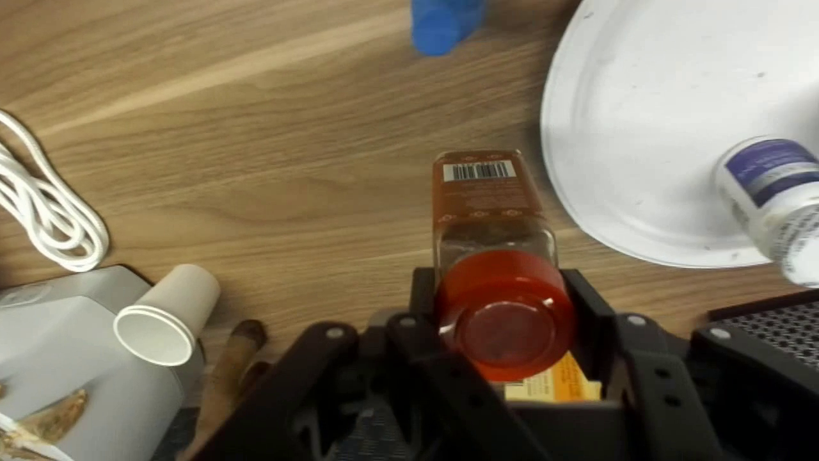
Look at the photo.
Operator: Which of the plate at 646,121 and the yellow box at 566,381 is at the greater distance from the camera?
Robot: The yellow box, by depth.
Operator: Quick check: width of the red-capped bottle at 499,276?
Robot: Probably around 1.6 in.
Operator: Given the red-capped bottle at 499,276 and the blue bottle at 445,26, return the one closer to the camera.
Robot: The red-capped bottle sits closer.
